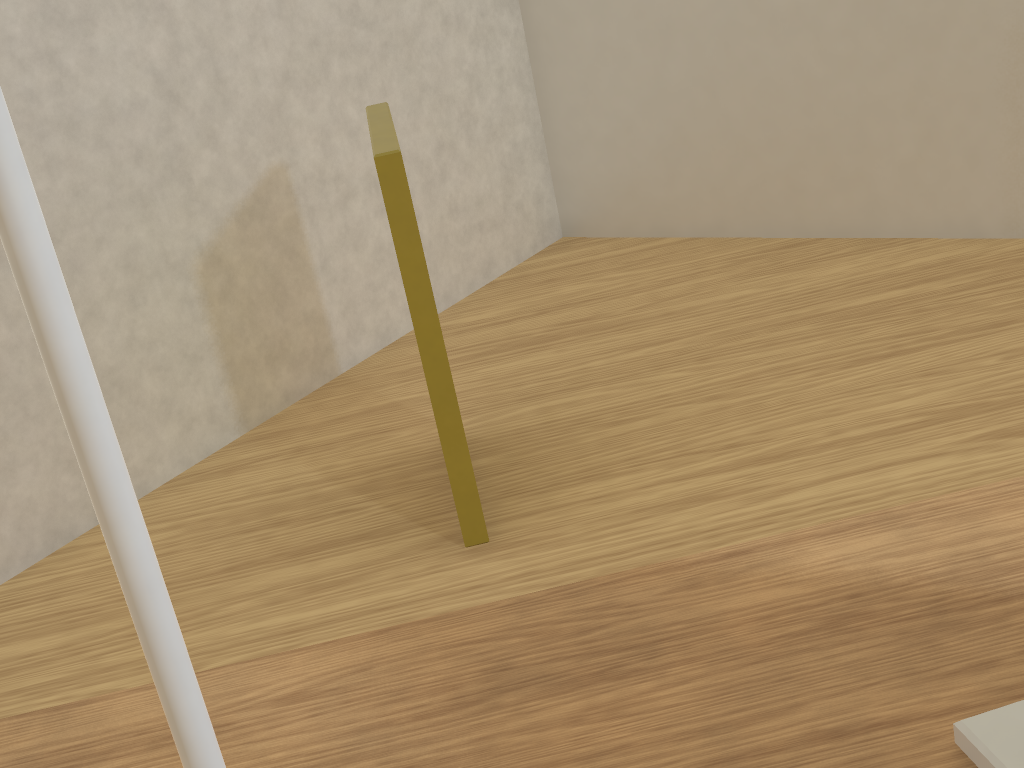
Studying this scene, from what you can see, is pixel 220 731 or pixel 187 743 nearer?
pixel 187 743

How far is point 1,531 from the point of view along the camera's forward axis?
2.811 m

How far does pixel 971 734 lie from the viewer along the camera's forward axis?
46.1cm

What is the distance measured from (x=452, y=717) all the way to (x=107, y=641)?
2116 mm

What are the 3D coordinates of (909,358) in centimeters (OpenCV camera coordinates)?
(87.1, -5.6, 298.4)

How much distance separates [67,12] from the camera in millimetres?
2857

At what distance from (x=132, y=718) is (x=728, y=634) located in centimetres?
26.0

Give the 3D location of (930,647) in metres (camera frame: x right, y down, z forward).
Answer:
(0.163, 0.102, 0.529)

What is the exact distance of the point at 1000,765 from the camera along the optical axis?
445 mm

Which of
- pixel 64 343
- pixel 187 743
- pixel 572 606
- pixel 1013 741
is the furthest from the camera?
pixel 572 606

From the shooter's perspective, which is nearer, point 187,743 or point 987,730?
point 187,743

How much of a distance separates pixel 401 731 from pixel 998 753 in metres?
0.227

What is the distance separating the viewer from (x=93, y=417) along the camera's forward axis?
28.1cm

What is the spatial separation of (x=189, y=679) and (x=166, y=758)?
0.909 ft

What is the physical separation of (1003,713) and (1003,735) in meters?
0.012

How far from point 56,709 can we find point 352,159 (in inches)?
120.81

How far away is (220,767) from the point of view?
31.6 cm

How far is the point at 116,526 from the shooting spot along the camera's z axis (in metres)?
0.289

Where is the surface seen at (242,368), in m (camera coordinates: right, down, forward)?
(-0.657, -0.038, 3.319)

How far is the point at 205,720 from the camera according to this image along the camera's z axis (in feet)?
1.021

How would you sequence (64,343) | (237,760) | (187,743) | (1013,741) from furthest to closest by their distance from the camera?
1. (237,760)
2. (1013,741)
3. (187,743)
4. (64,343)

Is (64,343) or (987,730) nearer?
(64,343)

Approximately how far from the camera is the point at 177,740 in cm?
31.0
